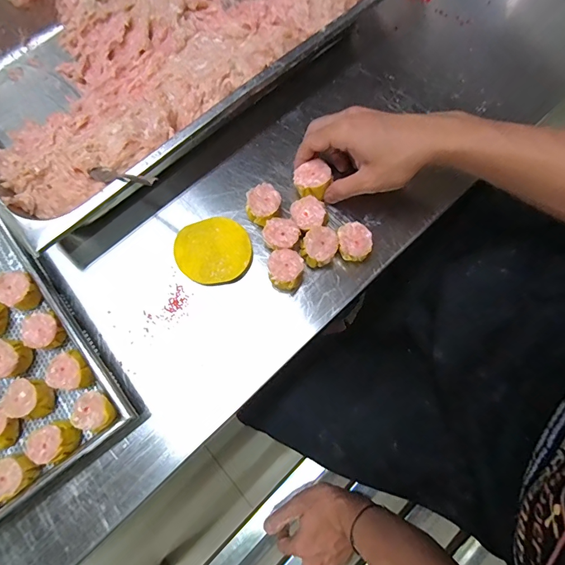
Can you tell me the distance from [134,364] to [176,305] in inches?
2.93

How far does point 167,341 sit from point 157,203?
21.8 centimetres

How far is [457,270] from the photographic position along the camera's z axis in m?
0.51

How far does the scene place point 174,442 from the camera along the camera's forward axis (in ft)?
1.29

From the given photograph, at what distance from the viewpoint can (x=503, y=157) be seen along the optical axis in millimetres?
344

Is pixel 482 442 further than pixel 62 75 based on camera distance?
No

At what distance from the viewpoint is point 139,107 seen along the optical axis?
42.7 cm

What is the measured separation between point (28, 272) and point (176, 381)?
19.0 centimetres

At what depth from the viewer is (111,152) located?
407mm

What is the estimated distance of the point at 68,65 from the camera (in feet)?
1.56

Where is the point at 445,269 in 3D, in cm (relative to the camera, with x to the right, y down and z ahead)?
(21.0, -1.9, 52.5)

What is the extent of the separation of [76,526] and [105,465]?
2.25 inches

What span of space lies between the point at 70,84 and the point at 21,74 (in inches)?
2.79

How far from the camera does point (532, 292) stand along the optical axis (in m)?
0.42

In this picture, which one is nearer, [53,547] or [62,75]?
[53,547]

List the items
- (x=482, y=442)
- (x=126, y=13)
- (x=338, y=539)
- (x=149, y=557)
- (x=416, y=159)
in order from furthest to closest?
1. (x=149, y=557)
2. (x=338, y=539)
3. (x=126, y=13)
4. (x=482, y=442)
5. (x=416, y=159)

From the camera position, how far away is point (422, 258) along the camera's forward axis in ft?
1.81

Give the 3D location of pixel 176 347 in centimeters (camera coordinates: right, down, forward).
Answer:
(-11.3, 6.7, 41.8)

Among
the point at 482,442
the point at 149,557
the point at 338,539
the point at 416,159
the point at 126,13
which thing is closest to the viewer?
the point at 416,159

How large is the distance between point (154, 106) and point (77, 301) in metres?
0.23

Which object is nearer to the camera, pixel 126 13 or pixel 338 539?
pixel 126 13

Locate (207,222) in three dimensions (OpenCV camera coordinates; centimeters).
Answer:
(-8.4, -6.7, 43.1)

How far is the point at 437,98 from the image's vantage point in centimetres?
49.4
